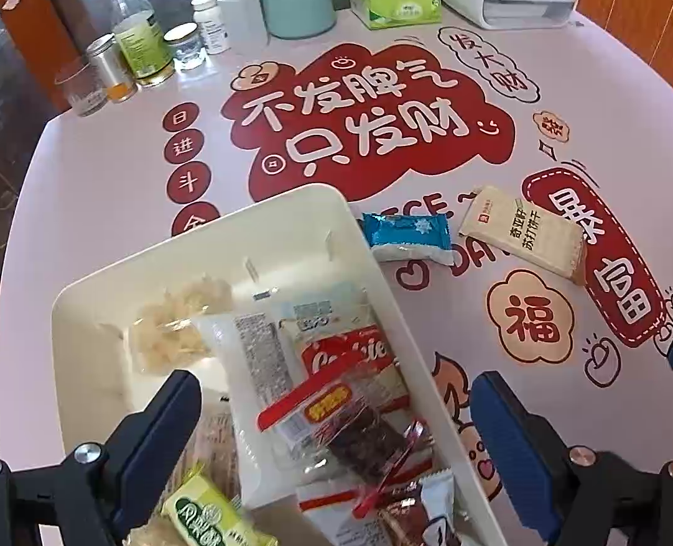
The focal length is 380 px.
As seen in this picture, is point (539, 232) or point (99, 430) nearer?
point (99, 430)

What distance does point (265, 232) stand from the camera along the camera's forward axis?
0.932ft

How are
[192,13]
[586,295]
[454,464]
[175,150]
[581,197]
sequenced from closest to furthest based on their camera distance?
[454,464] → [586,295] → [581,197] → [175,150] → [192,13]

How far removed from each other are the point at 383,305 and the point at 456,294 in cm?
9.7

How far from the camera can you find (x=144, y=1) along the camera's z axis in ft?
1.350

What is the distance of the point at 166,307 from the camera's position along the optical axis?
11.63 inches

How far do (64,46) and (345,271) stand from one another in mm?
613

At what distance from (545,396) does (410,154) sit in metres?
0.271

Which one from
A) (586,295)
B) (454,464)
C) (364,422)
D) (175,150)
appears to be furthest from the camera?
(175,150)

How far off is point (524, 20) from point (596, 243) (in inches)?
18.17

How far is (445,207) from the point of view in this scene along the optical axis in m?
0.353

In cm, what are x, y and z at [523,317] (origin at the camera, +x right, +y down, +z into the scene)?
(15.8, 3.8, 29.6)

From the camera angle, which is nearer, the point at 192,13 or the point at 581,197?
the point at 581,197

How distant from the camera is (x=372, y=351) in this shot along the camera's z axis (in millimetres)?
253

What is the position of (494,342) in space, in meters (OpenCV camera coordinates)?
(0.128, 0.056, 0.289)

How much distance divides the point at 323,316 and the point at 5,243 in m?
1.024

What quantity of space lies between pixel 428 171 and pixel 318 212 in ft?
0.505

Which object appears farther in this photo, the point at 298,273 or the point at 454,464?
the point at 298,273

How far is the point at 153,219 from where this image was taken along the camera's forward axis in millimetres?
378

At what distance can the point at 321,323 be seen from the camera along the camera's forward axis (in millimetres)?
253

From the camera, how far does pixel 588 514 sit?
0.166 ft

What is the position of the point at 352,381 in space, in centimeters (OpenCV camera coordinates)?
(1.0, 6.8, 23.3)

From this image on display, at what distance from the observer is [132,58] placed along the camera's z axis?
1.489 ft
